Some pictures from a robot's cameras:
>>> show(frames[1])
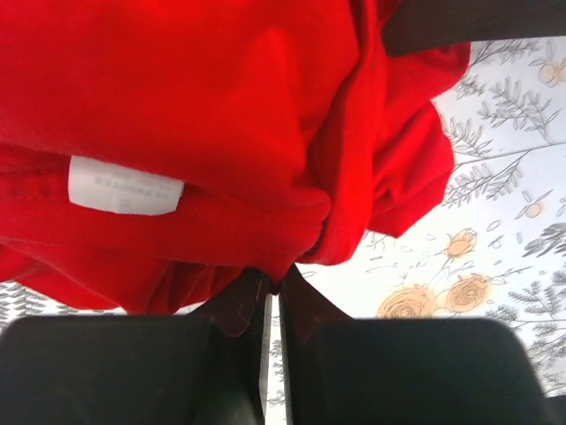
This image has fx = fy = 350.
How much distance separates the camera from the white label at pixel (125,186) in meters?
Approx. 0.099 m.
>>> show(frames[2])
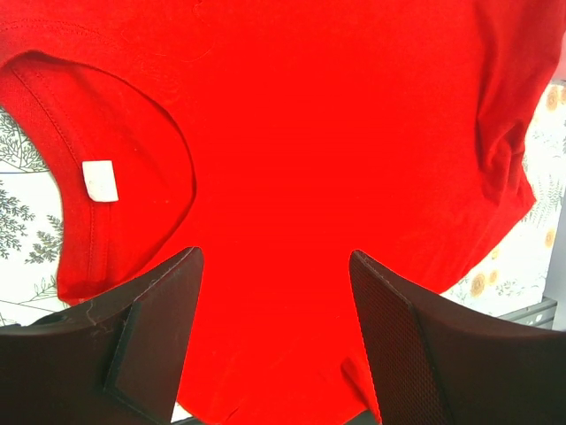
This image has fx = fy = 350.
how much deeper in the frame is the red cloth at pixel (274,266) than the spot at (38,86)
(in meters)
Approx. 0.103 m.
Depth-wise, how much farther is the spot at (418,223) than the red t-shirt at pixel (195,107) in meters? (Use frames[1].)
Approx. 0.100 m.
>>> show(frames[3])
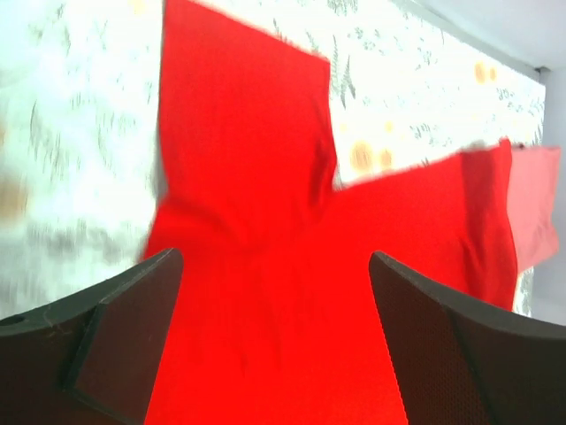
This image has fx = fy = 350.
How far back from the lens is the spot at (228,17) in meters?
Approx. 0.282 m.
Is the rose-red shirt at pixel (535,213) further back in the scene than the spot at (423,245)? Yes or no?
Yes.
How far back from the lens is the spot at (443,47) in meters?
Approx. 0.456 m.
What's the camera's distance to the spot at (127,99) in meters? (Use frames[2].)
Approx. 0.223 m.
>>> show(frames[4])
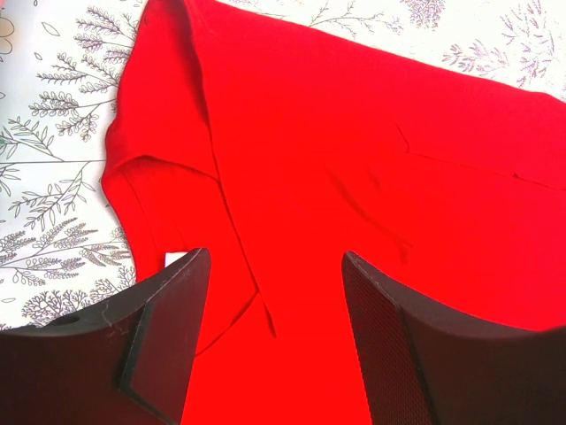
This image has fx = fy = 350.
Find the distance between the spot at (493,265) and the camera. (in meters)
Approx. 0.379 m.
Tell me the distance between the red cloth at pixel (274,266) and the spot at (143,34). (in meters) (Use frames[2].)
Approx. 0.199 m.
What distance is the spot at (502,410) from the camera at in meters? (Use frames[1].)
Approx. 0.028 m.
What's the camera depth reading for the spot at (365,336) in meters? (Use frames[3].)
Approx. 0.392 m.
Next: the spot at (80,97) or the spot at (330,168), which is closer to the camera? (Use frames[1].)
The spot at (80,97).
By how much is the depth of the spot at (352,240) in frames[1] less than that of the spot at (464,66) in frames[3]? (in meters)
0.359 m.
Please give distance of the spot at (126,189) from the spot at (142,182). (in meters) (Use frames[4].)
Approx. 0.011 m.
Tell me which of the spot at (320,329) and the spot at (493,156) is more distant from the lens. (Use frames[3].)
The spot at (493,156).
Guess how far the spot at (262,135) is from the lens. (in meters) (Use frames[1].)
Approx. 0.102 m.
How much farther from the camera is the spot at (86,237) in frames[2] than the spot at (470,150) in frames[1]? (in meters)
0.039 m.
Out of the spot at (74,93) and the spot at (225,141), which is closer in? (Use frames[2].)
The spot at (74,93).
